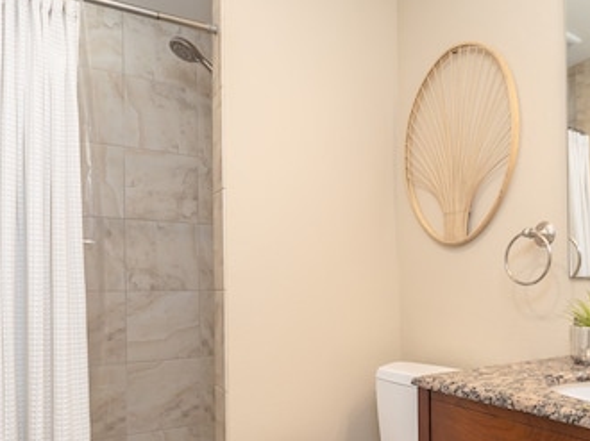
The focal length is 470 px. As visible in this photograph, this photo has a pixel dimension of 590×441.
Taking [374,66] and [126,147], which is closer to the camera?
[374,66]

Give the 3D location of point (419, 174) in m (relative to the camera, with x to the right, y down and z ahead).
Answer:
(0.50, -0.18, 1.85)

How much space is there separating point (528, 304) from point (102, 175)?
1.99m

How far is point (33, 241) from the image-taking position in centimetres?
144

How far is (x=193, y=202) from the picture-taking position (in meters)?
2.57

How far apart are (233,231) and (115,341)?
3.54 feet

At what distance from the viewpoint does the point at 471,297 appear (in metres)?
1.56

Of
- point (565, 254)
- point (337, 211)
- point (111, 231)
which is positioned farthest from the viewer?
point (111, 231)

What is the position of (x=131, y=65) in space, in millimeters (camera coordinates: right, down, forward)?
(-758, -718, 2572)

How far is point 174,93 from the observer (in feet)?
8.63

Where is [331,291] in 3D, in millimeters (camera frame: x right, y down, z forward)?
(150, 283, 1782)

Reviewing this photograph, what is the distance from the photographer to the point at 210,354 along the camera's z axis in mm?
2453

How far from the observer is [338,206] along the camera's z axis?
1853 millimetres

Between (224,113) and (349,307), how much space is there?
0.83 m

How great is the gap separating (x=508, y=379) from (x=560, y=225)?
585mm

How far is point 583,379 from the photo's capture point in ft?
3.02

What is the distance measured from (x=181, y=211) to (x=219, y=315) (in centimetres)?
101

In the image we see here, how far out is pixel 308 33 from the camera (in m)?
1.91

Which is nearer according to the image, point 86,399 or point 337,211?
point 86,399

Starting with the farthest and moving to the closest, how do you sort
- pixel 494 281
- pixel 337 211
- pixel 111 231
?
1. pixel 111 231
2. pixel 337 211
3. pixel 494 281

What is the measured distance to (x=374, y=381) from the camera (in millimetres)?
1792

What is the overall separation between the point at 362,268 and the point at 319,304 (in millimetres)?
247

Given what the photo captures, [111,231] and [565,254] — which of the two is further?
[111,231]
